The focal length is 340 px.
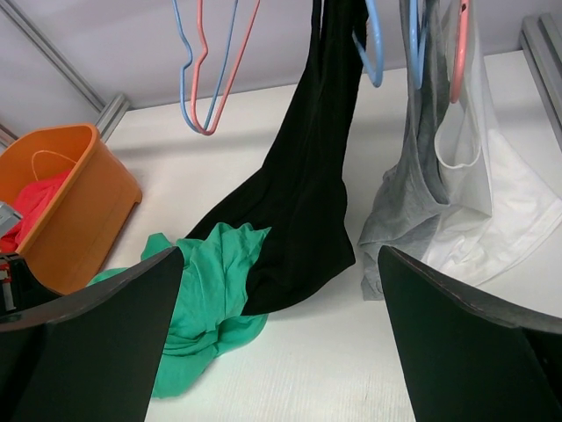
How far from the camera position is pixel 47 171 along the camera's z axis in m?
0.763

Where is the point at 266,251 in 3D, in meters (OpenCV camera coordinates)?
(-0.022, 0.051, 0.486)

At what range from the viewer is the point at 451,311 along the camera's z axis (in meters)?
0.087

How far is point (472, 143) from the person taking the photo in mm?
310

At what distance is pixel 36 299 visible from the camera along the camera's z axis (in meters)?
0.369

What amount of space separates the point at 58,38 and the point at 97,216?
57.0 cm

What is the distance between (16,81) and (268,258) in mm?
827

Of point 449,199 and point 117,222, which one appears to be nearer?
point 449,199

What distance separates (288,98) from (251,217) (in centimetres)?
32.6

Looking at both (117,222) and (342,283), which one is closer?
(342,283)

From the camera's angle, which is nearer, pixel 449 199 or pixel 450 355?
pixel 450 355

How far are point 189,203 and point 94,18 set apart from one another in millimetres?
525

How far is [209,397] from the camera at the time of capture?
1.490 feet

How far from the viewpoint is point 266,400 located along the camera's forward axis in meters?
0.430

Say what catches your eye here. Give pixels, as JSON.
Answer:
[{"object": "blue hanger", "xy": [378, 67]}]

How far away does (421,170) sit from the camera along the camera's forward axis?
1.112ft

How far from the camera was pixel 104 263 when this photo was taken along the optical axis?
2.179 feet

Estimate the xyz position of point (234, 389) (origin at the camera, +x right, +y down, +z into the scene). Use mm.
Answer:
(-62, 230, 449)
